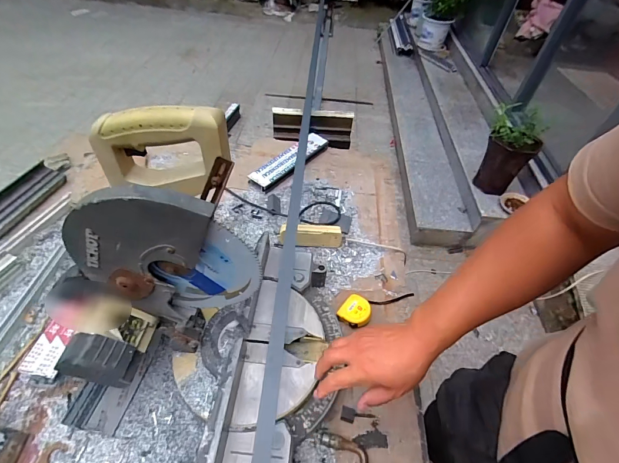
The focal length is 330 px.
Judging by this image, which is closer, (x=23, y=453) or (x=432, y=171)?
(x=23, y=453)

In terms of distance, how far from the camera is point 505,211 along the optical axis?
1671mm

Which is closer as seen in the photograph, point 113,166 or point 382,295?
point 113,166

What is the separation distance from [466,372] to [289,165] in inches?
29.75

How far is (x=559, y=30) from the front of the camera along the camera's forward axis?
179.8 centimetres

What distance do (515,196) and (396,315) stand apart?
131.9cm

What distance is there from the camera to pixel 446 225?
1762 millimetres

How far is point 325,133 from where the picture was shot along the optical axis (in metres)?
1.265

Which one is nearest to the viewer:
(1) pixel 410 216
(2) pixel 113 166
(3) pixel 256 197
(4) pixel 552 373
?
(4) pixel 552 373

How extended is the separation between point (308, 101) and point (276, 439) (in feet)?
8.415

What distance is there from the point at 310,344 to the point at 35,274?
2.221 feet

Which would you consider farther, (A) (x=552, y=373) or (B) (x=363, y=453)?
(B) (x=363, y=453)

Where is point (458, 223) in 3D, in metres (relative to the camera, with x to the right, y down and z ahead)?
(0.794, -0.042, 1.772)

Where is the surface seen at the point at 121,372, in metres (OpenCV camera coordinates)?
(-0.282, 0.213, 0.498)

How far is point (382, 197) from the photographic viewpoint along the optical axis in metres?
1.053

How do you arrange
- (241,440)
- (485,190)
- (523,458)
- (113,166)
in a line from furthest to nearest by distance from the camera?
(485,190)
(241,440)
(113,166)
(523,458)

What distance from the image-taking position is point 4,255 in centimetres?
78.0

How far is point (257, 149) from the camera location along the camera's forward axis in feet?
3.816

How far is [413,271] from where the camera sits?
1700 mm

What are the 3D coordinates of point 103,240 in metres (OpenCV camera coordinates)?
(-0.259, 0.011, 0.417)

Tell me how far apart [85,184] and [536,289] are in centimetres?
107.0

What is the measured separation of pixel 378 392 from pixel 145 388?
0.450 metres

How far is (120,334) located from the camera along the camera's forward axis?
0.504 metres
